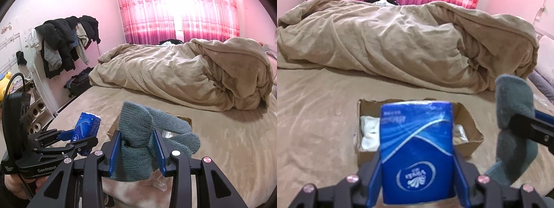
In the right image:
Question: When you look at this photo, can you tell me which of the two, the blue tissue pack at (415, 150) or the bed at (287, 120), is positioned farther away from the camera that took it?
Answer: the bed

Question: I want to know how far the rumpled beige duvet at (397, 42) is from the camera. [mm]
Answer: 453 millimetres

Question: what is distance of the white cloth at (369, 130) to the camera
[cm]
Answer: 28.9 centimetres

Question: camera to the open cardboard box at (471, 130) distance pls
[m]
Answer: 0.344 metres

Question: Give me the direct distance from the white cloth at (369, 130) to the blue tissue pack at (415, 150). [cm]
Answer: 21.3 centimetres

